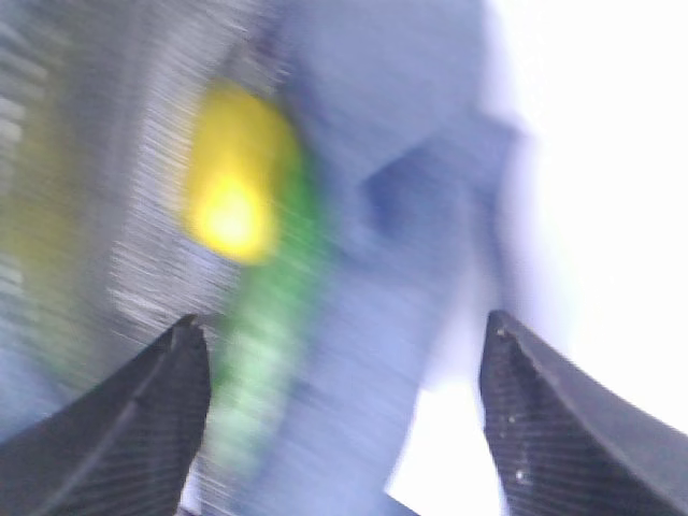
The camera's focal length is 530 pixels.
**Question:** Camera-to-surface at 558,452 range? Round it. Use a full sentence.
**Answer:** The distance from the camera to the surface at 558,452 is 8 centimetres.

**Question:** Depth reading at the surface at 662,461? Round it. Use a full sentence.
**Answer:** The depth of the surface at 662,461 is 7 centimetres.

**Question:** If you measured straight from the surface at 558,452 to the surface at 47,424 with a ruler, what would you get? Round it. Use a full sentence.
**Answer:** The direct distance between the surface at 558,452 and the surface at 47,424 works out to 8 centimetres.

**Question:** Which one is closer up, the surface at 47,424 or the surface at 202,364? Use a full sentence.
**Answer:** In this photo, of the surface at 47,424 and the surface at 202,364, the one closer to the camera is the surface at 47,424.

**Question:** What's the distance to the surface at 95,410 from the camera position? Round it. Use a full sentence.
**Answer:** Relative to the camera, the surface at 95,410 sits at a depth of 8 centimetres.

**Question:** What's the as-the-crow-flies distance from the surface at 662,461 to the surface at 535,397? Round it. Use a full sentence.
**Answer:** The actual distance between the surface at 662,461 and the surface at 535,397 is close to 3 centimetres.

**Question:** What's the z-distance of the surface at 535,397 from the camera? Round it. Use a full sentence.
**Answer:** From the viewpoint of this photo, the surface at 535,397 is 9 centimetres away.

